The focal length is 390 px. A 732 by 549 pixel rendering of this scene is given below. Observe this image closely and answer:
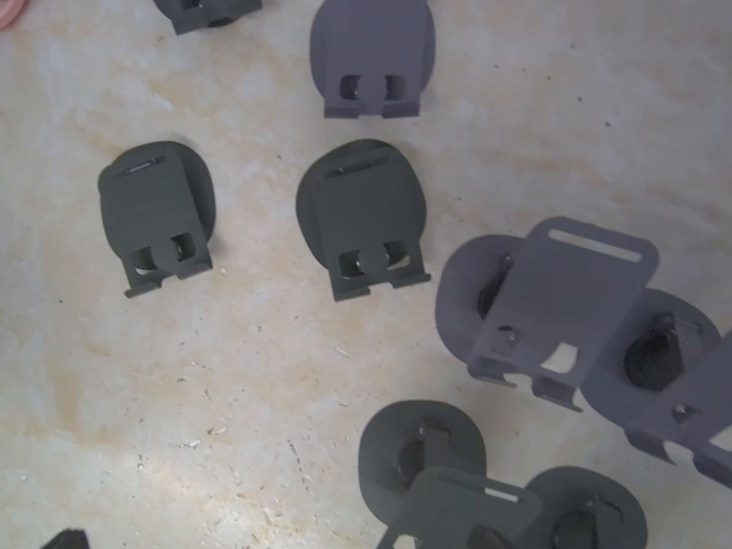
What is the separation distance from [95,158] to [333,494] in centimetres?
27.6

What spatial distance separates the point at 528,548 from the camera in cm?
26.9

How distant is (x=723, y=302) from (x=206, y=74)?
0.360m

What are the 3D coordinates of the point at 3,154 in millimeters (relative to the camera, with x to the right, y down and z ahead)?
(-261, -83, 245)

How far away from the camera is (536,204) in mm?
290

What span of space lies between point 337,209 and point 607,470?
233 millimetres

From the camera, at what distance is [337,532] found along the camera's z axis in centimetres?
25.6

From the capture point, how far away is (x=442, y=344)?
0.275 metres

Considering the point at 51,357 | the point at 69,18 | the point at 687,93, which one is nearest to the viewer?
the point at 51,357

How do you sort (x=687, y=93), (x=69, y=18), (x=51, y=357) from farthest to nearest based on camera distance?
1. (x=687, y=93)
2. (x=69, y=18)
3. (x=51, y=357)

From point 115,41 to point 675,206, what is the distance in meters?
0.384

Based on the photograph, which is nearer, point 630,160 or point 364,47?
point 364,47

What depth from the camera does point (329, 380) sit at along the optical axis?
0.264 meters

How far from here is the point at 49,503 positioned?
230 mm

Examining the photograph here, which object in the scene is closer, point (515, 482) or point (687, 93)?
point (515, 482)

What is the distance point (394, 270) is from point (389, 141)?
0.084m

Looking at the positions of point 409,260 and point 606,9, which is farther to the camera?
point 606,9

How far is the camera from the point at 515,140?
0.292 meters

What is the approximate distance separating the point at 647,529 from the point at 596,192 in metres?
0.203

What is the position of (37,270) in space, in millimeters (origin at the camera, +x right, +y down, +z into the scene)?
(-235, -4, 242)

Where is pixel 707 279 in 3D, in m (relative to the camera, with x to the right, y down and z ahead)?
(0.206, 0.006, 0.299)

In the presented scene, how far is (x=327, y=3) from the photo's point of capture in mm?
262

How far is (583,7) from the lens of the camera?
0.304 metres
